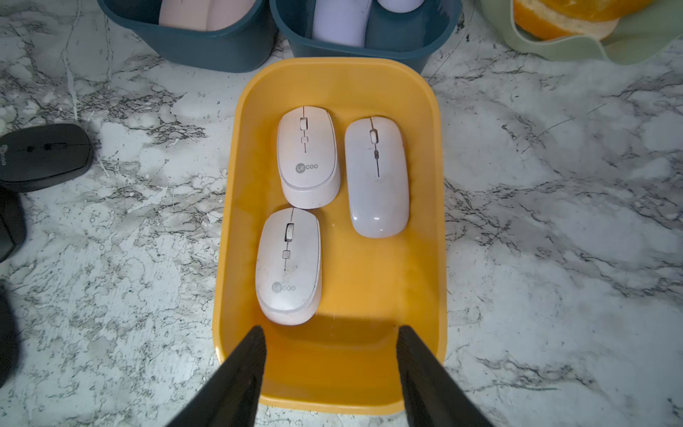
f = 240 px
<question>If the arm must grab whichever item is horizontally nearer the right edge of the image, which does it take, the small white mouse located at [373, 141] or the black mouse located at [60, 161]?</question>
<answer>The small white mouse.</answer>
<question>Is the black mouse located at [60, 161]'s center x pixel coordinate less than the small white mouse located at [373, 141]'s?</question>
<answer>Yes.</answer>
